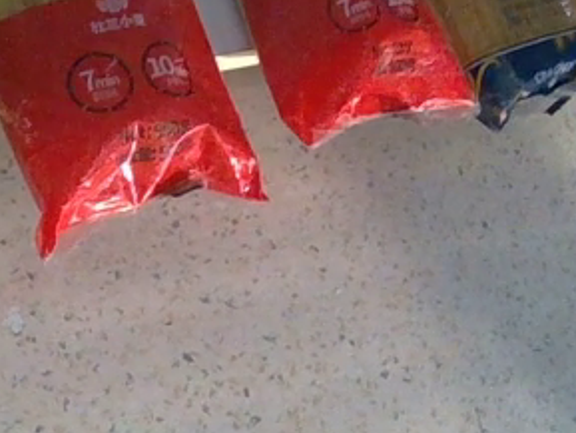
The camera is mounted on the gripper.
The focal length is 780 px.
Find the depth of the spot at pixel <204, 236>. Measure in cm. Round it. 35 cm
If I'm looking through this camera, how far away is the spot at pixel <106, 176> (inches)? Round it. 9 in
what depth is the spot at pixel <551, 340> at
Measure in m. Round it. 0.43 m
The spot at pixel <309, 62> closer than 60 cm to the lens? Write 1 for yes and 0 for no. 1
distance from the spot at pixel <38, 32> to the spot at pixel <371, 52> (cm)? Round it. 13 cm
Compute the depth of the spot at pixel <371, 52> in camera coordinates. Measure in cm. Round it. 30 cm
